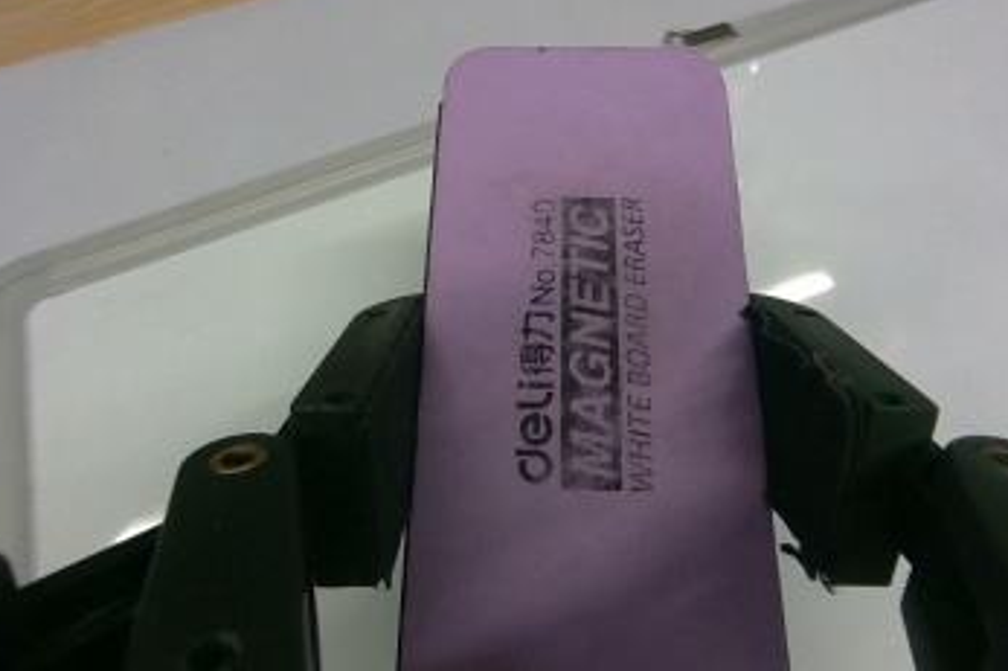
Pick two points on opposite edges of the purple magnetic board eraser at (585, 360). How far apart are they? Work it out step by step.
Physical size: about 4.5 cm
Edges: (425, 360), (750, 360)
Size in the image = 750 - 425 = 325 px
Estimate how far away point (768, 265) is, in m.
0.18
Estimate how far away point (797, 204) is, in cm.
18.9
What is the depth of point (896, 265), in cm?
17.8
